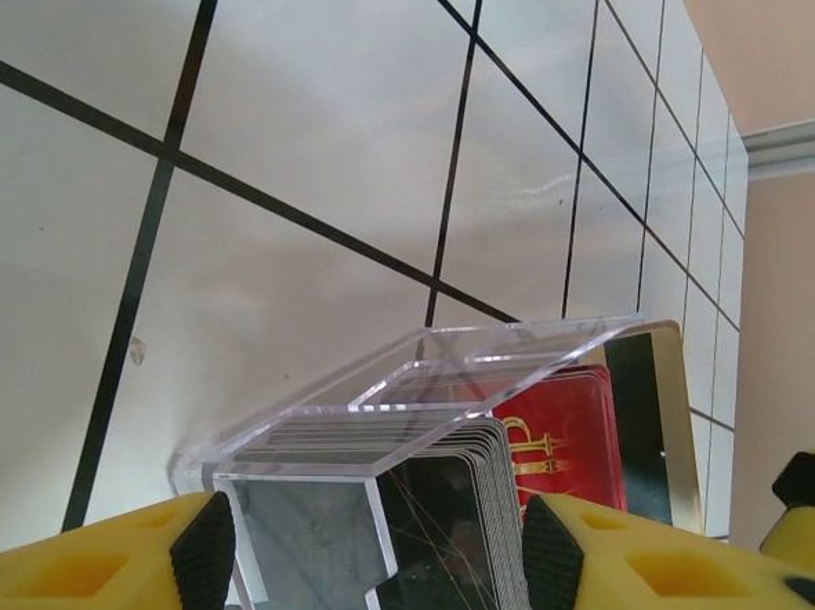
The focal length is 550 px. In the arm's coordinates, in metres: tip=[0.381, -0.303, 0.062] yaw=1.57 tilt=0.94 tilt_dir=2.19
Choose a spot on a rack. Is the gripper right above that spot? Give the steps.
Rack: pixel (347, 442)
Where the gripper would land: (313, 498)
Gap right in the image ~ 0.011 m
Gap up in the image ~ 0.009 m
Image right, in the arm's axes = (cos(yaw), sin(yaw)) = (cos(1.57), sin(1.57)) = (0.001, 1.000)
Image up, in the arm's axes = (-sin(yaw), cos(yaw)) = (-1.000, 0.001)
Move = gap right * image right + gap up * image up = 0.011 * (0.001, 1.000) + 0.009 * (-1.000, 0.001) = (-0.009, 0.011) m
Goal = tip + move = (0.381, -0.303) + (-0.009, 0.011) = (0.372, -0.292) m
Distance to move = sqrt((-0.009)**2 + 0.011**2) = 0.014 m
Lined up (within 0.02 m)? 0.014 < 0.02, so yes
